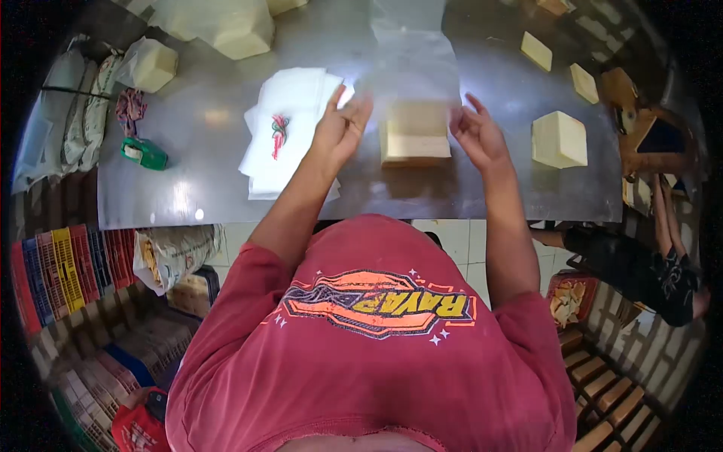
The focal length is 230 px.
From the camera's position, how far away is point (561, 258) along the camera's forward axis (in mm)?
1238

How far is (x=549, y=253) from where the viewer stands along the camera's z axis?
128.0cm

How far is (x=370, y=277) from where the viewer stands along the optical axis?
25.4 cm

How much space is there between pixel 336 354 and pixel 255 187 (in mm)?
437

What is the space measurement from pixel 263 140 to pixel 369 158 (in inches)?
9.82

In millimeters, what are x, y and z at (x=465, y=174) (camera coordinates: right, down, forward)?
(236, -137, 491)

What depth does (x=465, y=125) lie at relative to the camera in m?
0.349

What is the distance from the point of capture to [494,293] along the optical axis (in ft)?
1.070

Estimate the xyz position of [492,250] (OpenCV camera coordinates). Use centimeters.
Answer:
(20.6, 2.8, 33.1)

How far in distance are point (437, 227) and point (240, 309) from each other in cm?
121.2

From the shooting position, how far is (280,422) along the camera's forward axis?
109 millimetres

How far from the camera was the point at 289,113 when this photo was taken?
1.510 ft

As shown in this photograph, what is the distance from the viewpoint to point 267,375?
0.451 ft

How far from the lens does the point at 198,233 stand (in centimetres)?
106.1

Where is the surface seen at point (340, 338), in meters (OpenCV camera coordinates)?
(-0.019, 0.085, 0.173)

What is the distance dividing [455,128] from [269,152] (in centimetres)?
39.4
